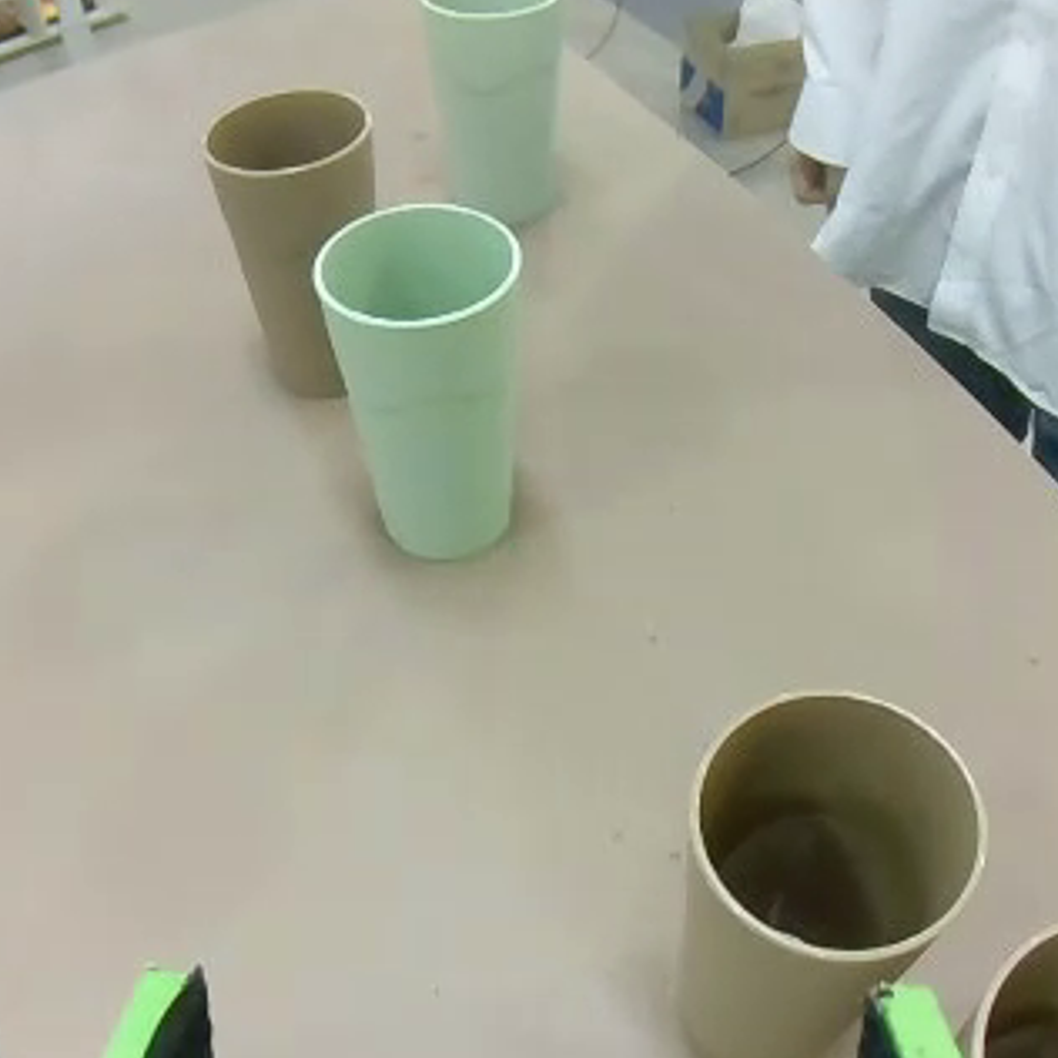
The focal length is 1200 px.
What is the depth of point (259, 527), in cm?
62.8
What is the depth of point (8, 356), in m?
0.736
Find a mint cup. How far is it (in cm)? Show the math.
Pixel: (413, 279)
Opposite edges: (418, 205), (418, 554)
Span in the image = 554 − 205 = 349 px
Physical span ≈ 17.2 cm
Distance = focal length × physical span / span in the image = 1200 × 17.2 / 349 = 59.1 cm
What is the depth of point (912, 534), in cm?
59.4
